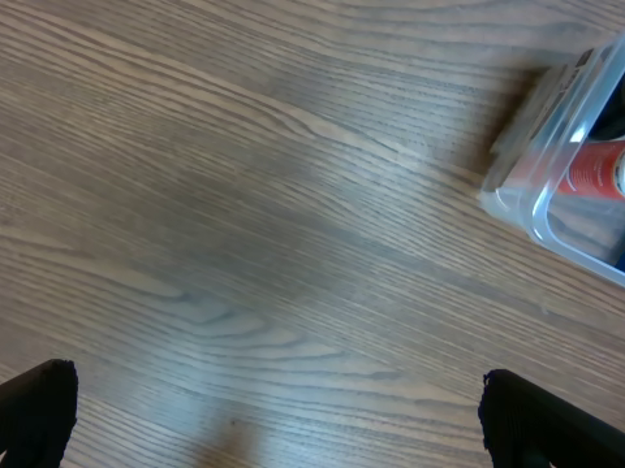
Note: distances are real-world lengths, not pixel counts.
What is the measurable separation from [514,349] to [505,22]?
0.790ft

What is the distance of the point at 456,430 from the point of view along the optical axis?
352 millimetres

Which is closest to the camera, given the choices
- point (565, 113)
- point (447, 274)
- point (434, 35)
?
point (565, 113)

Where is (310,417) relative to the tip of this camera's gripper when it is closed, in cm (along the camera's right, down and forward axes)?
(0.7, 11.7, 25.2)

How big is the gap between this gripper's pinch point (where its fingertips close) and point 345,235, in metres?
0.233

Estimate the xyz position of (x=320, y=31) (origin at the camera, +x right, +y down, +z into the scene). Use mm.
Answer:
(6, -143, 299)

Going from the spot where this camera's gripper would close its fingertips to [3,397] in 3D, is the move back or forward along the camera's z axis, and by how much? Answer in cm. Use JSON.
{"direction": "back", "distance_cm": 2.6}

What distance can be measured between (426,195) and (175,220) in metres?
0.190

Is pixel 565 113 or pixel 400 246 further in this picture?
pixel 400 246

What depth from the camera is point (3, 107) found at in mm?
299

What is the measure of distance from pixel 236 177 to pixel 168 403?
19.6cm

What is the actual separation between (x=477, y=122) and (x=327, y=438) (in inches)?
10.77

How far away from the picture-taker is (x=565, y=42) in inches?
12.05

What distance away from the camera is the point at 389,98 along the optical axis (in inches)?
12.11

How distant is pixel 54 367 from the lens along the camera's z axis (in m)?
0.083

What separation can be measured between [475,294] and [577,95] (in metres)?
0.152

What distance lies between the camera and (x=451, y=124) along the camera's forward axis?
1.024 ft

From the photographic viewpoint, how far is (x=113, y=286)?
324 mm

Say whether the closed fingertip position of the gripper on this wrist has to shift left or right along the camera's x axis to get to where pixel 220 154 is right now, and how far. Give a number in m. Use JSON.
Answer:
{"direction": "left", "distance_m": 0.060}

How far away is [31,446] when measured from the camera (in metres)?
0.077

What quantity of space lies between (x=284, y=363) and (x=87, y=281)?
0.170 meters

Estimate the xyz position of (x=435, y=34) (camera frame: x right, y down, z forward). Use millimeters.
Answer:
(85, -139, 302)

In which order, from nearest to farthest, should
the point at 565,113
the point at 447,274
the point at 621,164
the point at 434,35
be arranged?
the point at 621,164, the point at 565,113, the point at 434,35, the point at 447,274

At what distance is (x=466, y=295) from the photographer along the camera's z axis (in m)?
0.334

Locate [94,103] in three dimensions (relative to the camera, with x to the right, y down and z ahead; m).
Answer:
(-0.162, -0.097, 0.301)

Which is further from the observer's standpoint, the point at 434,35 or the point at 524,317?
the point at 524,317
